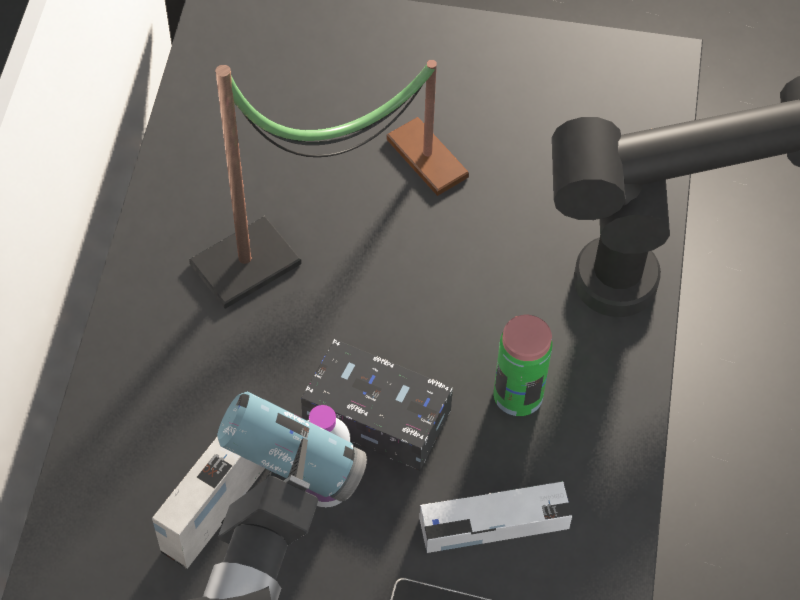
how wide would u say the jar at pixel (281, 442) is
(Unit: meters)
0.06 meters.

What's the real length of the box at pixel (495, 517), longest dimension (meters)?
0.18 meters.

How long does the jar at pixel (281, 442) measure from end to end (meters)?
0.16 meters.

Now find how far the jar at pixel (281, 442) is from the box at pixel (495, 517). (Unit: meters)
0.34 meters.

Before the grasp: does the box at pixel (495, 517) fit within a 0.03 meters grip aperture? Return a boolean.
False

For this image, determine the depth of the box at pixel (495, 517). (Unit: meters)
1.98 meters.

